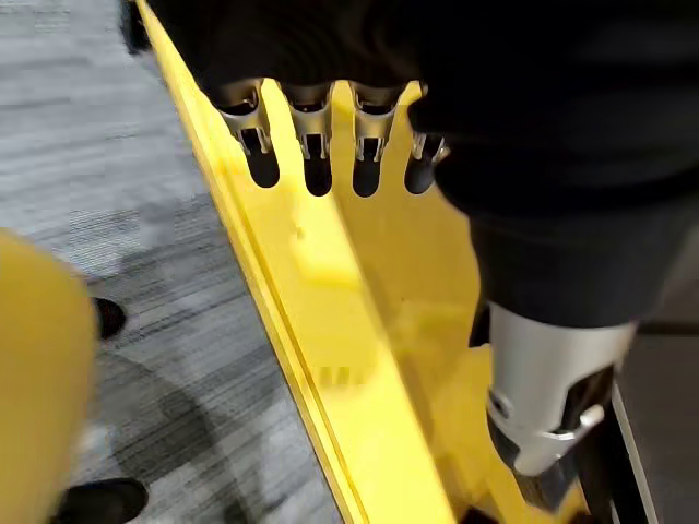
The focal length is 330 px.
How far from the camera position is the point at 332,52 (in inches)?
2.51

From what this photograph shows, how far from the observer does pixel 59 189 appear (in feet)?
1.602

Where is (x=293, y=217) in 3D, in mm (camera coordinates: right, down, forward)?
(-88, -67, 425)

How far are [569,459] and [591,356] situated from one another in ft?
0.334

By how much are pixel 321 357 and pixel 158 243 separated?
0.339 m

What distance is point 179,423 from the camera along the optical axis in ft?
1.622

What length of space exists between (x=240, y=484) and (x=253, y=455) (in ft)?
0.139

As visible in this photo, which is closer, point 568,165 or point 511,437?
point 568,165

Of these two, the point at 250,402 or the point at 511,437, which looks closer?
the point at 511,437

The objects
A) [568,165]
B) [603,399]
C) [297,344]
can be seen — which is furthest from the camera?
[297,344]

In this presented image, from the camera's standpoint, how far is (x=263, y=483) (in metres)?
0.531

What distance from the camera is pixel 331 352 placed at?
42.4 cm

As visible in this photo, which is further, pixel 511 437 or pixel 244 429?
pixel 244 429

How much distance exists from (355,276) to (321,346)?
0.345 ft

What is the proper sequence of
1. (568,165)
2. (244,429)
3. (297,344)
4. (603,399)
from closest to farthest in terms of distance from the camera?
(568,165), (603,399), (297,344), (244,429)

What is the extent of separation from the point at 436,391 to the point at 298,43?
1.531ft

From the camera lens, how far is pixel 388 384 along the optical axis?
17.88 inches

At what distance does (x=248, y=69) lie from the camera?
75 mm

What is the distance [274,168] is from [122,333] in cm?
48.1

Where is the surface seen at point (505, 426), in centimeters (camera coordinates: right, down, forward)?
(4.0, 4.4, 9.1)

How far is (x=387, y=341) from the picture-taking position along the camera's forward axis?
1.507 ft

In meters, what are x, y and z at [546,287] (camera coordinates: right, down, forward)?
(0.035, 0.003, 0.062)

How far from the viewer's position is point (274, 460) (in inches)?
21.53
